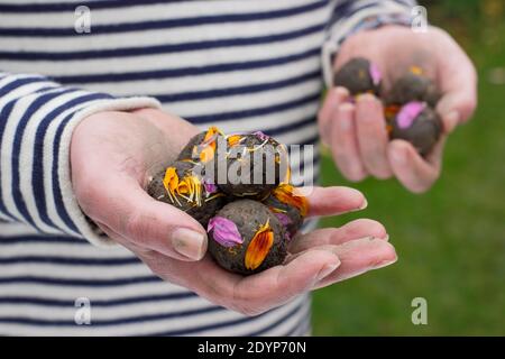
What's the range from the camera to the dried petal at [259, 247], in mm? 527mm
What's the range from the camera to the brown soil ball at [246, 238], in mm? 532mm
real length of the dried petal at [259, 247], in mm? 21mm
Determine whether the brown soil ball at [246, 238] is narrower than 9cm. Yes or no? Yes
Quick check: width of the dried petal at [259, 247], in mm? 9mm
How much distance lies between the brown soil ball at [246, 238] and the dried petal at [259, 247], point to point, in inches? 0.3in
